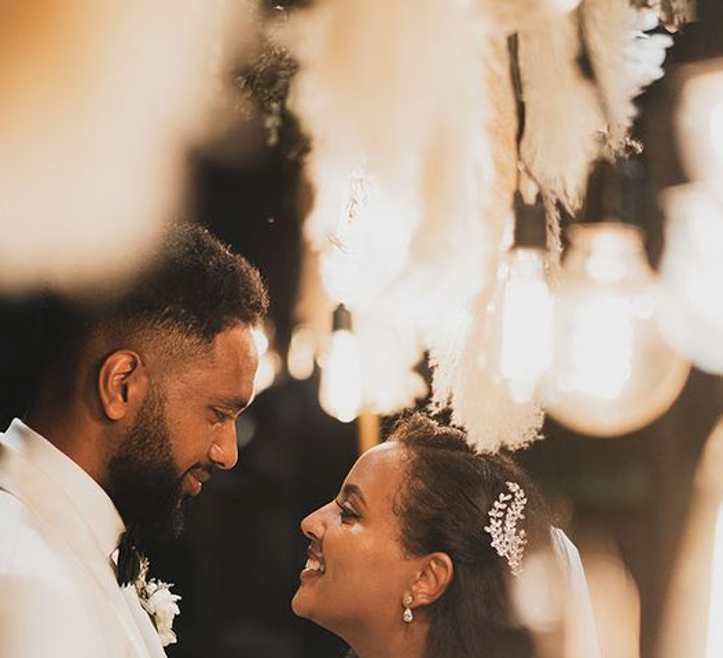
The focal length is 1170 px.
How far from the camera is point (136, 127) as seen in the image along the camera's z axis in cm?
262

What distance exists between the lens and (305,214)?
272cm

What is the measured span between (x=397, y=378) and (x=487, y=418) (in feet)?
0.70

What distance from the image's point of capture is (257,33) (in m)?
2.45

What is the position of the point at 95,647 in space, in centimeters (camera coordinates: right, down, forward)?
(-42, 51, 188)

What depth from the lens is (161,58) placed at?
2.47 meters

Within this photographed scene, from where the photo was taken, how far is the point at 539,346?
8.46 ft

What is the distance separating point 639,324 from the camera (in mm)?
2959

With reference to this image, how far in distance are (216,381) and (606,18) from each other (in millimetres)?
1096

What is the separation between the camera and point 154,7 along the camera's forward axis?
2388 mm

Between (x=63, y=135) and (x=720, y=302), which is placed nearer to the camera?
(x=63, y=135)

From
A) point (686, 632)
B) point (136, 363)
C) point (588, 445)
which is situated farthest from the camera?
point (686, 632)

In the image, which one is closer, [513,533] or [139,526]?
[139,526]

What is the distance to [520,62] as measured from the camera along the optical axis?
2437 mm

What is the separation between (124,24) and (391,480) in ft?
3.60

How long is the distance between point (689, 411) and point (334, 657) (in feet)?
5.49

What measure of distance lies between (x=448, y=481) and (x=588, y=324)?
19.3 inches

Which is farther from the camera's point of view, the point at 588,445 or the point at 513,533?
the point at 588,445

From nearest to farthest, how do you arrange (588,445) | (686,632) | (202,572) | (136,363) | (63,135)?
(136,363) < (63,135) < (588,445) < (686,632) < (202,572)

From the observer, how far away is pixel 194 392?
2.13m

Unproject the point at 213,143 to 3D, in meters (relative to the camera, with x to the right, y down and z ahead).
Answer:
(-0.34, -0.42, 2.64)

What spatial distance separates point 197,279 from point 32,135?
60cm

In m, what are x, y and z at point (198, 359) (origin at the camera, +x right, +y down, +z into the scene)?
(-0.30, 0.06, 2.14)
